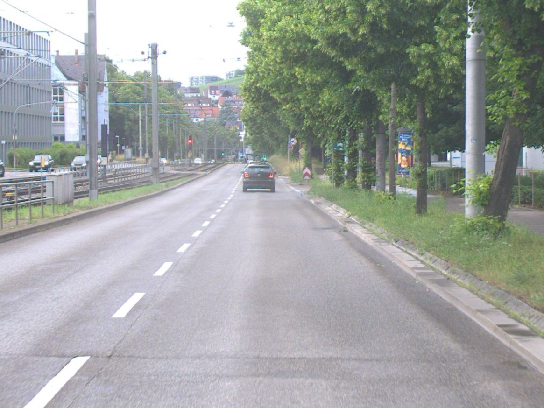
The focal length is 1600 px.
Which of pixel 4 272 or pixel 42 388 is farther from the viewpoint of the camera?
pixel 4 272

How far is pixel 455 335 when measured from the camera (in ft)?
45.8

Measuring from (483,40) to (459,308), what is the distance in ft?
53.1

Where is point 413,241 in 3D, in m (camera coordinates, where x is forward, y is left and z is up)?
(27.37, -2.43, -0.64)

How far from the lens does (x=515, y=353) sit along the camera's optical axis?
13.0 meters

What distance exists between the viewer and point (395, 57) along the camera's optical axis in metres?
38.8

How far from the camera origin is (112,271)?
21399mm

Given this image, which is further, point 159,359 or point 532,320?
point 532,320

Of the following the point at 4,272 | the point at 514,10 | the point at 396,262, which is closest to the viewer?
the point at 4,272

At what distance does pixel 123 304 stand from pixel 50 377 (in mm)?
5638

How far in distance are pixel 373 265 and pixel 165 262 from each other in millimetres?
3056

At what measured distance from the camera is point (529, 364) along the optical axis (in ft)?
40.0

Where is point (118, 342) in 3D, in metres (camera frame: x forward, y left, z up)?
(13.25, 1.27, -1.14)

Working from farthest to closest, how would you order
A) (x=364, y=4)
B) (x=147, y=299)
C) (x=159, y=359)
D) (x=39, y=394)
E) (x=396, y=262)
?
(x=364, y=4) → (x=396, y=262) → (x=147, y=299) → (x=159, y=359) → (x=39, y=394)

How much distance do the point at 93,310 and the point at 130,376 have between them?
4788 mm

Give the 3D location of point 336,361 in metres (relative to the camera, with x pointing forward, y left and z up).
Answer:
(12.10, -0.49, -1.18)

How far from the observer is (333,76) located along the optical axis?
63.0 m

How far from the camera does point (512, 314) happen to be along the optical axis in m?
15.1

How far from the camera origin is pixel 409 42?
1418 inches

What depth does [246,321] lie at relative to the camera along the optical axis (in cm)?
1497

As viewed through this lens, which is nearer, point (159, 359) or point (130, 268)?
point (159, 359)

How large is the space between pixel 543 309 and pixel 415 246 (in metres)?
12.1

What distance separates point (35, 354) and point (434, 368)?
3054mm
